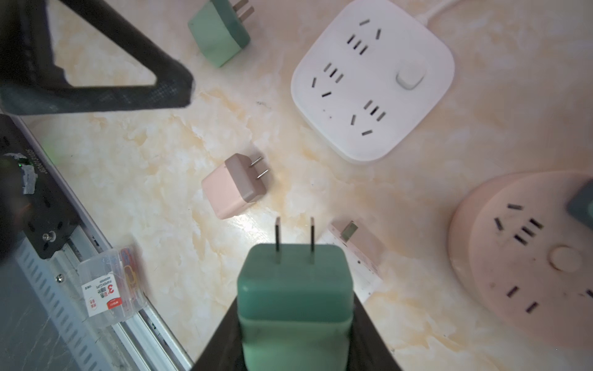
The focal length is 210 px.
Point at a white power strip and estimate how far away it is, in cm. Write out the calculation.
Position in the image: (372, 80)
Edge pixels: (320, 35), (418, 123)
Apparent size = √((418 - 320)² + (123 - 35)²) = 132 px
True size ≈ 9.7 cm
Distance = focal length · true size / apparent size = 210 · 9.7 / 132 = 15.4 cm
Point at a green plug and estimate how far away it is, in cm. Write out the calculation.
Position in the image: (293, 289)
Edge pixels: (237, 294), (354, 294)
Apparent size = 354 - 237 = 117 px
True size ≈ 3.9 cm
Distance = focal length · true size / apparent size = 210 · 3.9 / 117 = 7.0 cm
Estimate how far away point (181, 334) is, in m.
0.223
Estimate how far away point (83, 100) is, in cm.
9.5
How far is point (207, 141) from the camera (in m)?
0.219
